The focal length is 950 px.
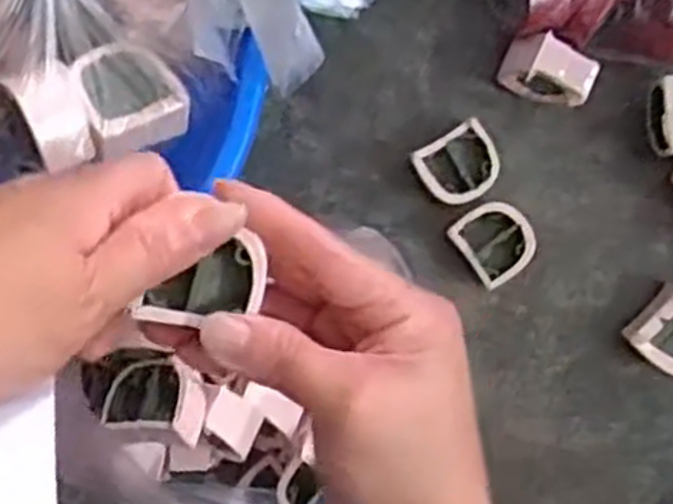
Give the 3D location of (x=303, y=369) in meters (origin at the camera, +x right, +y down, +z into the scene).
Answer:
(-0.011, 0.038, 0.312)

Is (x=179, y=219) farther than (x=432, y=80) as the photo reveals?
No

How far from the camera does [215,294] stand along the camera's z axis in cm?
33.4

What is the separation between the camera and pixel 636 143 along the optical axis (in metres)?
0.582

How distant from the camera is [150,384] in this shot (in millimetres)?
491

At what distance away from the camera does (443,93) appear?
591 millimetres

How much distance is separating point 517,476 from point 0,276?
416mm

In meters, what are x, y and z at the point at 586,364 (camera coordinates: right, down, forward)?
(0.154, 0.070, 0.592)

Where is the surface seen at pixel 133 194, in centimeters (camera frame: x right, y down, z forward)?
(-6.7, -1.9, 31.3)

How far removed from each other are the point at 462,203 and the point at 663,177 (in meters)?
0.123

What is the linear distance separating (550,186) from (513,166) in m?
0.026

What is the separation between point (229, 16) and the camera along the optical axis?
1.385ft

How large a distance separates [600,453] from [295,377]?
346mm

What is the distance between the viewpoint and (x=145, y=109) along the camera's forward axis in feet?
1.363

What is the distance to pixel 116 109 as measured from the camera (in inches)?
16.22

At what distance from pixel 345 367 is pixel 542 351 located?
0.313 meters

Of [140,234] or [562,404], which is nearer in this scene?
[140,234]

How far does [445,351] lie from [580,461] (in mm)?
315

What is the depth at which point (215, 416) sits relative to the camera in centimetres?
50.3

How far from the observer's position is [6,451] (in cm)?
27.1

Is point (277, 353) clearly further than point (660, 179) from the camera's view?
No
